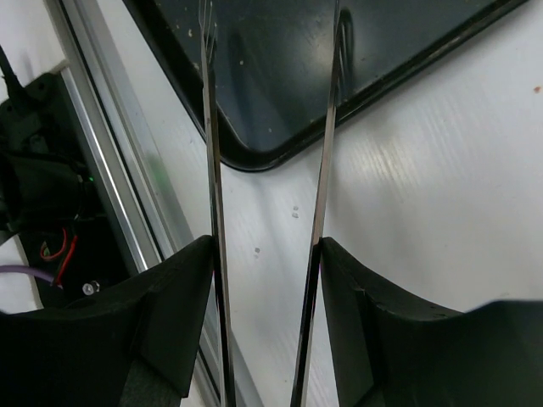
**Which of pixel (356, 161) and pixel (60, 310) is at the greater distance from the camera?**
pixel (356, 161)

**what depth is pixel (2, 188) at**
21.1 centimetres

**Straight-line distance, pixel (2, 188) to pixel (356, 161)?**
23.1 centimetres

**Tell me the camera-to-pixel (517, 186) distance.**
20.2 centimetres

